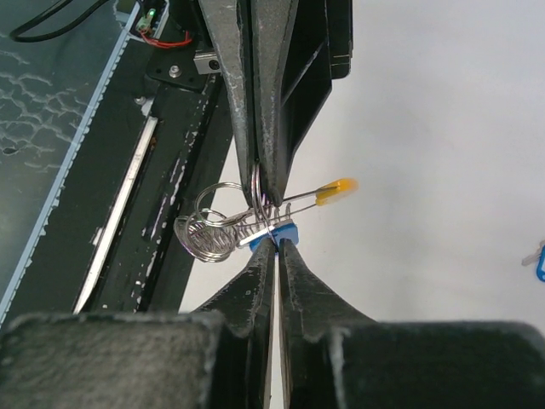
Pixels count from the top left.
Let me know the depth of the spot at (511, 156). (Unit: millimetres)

Along the camera's viewing axis, the spot at (511, 156) is 457 mm out.

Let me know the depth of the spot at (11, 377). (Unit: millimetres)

Along the camera's viewing axis, the spot at (11, 377) is 31 mm out.

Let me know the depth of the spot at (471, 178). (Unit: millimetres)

Along the camera's viewing axis, the spot at (471, 178) is 444 mm out.

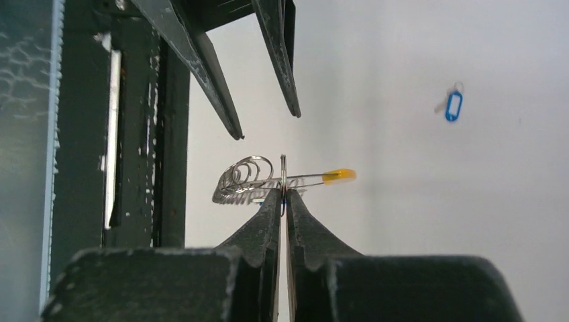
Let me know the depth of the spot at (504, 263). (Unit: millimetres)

Along the camera's viewing axis, the spot at (504, 263) is 456 mm out.

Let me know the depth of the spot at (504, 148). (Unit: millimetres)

Along the camera's viewing axis, the spot at (504, 148) is 462 mm out.

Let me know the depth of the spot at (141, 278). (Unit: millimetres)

Along the camera's viewing axis, the spot at (141, 278) is 32 mm out.

